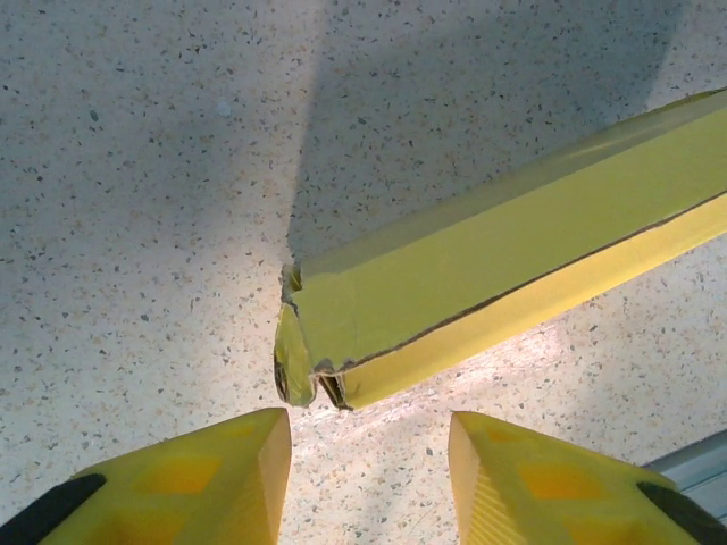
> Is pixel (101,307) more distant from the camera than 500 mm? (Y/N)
N.
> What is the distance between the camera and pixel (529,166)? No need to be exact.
That's 25 cm.
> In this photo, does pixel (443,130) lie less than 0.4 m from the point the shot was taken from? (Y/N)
Y.
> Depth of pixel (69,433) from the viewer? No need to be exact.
Its depth is about 23 cm.
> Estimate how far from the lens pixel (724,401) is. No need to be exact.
About 28 cm from the camera.
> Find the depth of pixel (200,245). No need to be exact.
That's 23 cm.
